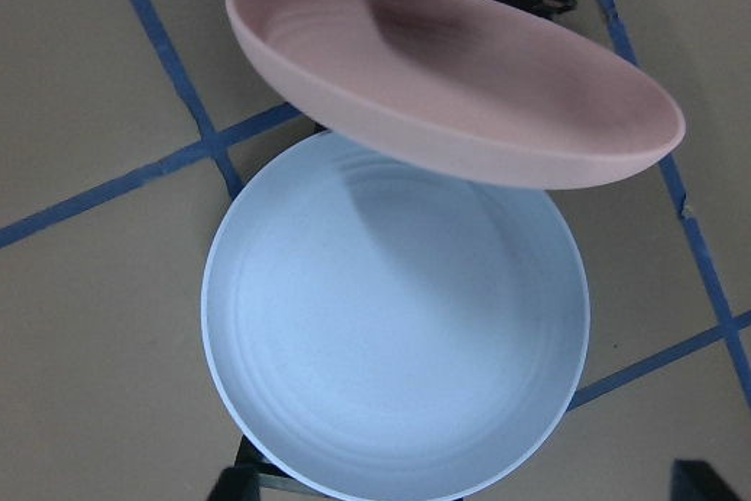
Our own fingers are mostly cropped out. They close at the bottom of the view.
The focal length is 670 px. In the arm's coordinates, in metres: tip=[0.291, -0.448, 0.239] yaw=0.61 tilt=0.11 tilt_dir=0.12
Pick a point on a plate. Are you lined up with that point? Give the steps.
Plate: at (395, 310)
Where the gripper would land: (389, 276)
Error right in the image: about 0.003 m
Error up in the image: about -0.020 m
Image right, in the arm's axes = (cos(yaw), sin(yaw)) = (cos(0.61), sin(0.61)) = (0.820, 0.573)
Image up, in the arm's axes = (-sin(yaw), cos(yaw)) = (-0.573, 0.820)
Move = error right * image right + error up * image up = 0.003 * (0.820, 0.573) + (-0.020) * (-0.573, 0.820) = (0.014, -0.015) m
New position = tip + move = (0.291, -0.448) + (0.014, -0.015) = (0.305, -0.463) m
Distance to move = sqrt(0.014^2 + (-0.015)^2) = 0.021 m
Lined up (within 0.02 m)? 0.021 >= 0.02, so no
